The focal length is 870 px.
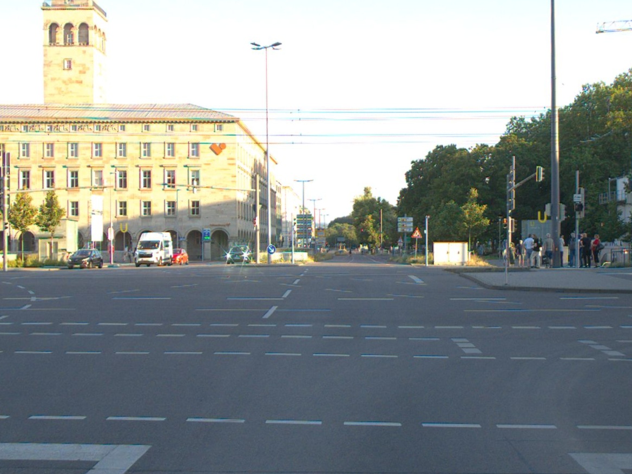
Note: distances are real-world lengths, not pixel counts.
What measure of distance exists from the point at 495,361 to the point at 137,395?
5.03 meters

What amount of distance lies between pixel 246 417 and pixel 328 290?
59.6ft

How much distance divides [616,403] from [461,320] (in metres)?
8.60

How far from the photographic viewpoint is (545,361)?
38.3 feet

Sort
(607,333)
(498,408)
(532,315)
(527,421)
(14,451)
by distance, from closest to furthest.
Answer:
(14,451)
(527,421)
(498,408)
(607,333)
(532,315)

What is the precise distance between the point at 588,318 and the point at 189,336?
8021 millimetres

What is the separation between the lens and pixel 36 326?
1611 centimetres

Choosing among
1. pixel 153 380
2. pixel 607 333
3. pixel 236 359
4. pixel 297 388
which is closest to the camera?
pixel 297 388

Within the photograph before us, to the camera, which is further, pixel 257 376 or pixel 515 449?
pixel 257 376

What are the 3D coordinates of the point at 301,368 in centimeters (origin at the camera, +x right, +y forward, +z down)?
(-19, 1100, 157)

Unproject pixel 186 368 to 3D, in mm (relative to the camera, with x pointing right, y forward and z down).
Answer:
(-1592, 10897, 1550)

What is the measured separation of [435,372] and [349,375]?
3.73 feet

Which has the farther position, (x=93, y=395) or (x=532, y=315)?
(x=532, y=315)

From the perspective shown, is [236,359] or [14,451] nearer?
[14,451]

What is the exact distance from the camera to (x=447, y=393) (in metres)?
9.18

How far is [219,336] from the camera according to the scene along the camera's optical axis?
14.4m

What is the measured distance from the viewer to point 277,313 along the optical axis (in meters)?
18.5

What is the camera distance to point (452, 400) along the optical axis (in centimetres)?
882

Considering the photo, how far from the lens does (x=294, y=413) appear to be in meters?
8.23

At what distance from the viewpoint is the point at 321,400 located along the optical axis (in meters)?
8.82

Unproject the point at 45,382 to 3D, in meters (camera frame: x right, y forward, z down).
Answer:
(-3.03, 9.95, 1.56)

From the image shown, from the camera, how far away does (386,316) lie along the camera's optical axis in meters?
18.0

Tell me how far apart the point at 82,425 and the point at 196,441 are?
1.15 metres
